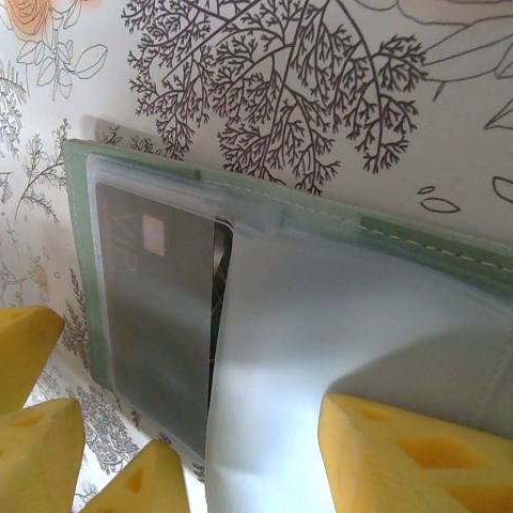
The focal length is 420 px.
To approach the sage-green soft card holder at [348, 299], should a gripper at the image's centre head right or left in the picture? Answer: right
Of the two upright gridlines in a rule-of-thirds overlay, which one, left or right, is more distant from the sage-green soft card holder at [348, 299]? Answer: left
